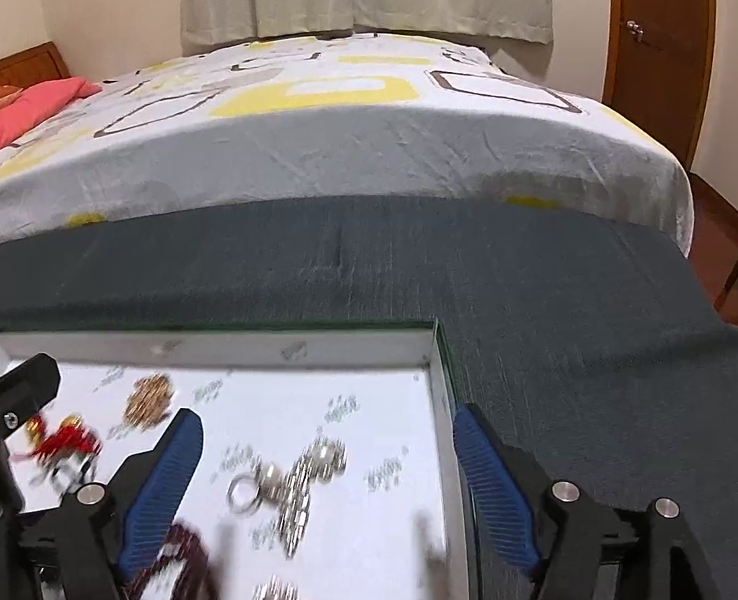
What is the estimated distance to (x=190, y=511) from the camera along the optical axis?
152 mm

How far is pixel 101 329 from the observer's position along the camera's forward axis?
0.202m

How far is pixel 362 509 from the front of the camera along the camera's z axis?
158 mm

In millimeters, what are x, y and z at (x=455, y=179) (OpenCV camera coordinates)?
(96, -131, 407)

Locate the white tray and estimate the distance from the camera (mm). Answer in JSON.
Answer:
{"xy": [209, 355], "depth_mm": 210}

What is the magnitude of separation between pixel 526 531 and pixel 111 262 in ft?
1.344

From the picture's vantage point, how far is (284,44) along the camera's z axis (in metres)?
1.273

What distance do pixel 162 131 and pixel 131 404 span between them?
358mm

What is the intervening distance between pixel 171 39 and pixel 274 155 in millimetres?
1714

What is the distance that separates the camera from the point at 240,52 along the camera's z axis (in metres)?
1.151

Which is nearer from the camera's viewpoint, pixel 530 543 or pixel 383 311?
pixel 530 543

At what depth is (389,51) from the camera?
0.895 metres

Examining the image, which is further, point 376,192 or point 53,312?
point 376,192

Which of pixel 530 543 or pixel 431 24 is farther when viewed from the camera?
pixel 431 24

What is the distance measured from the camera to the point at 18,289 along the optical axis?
299mm

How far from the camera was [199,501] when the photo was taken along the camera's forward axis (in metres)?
0.156

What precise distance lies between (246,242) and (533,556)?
0.336 meters

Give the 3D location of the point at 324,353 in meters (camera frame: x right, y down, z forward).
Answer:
(-0.024, 0.029, 0.209)
